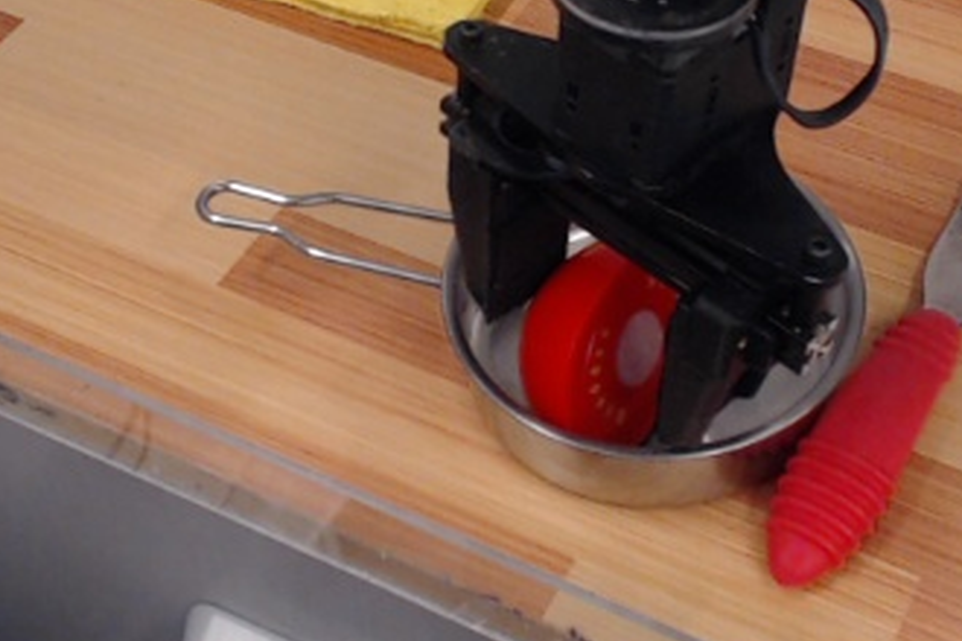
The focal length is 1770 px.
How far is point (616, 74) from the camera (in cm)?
33.4
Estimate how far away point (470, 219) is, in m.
0.389
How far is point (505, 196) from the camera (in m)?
0.384
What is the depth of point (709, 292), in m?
0.350
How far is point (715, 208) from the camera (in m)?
0.346
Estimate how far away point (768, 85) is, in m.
0.362
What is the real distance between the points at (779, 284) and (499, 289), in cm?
7.8
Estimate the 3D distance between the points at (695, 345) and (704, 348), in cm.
0.2
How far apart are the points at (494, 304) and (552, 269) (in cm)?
2.0
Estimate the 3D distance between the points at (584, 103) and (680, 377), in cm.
6.2
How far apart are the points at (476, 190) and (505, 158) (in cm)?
1.0
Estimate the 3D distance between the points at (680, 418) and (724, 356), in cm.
2.7
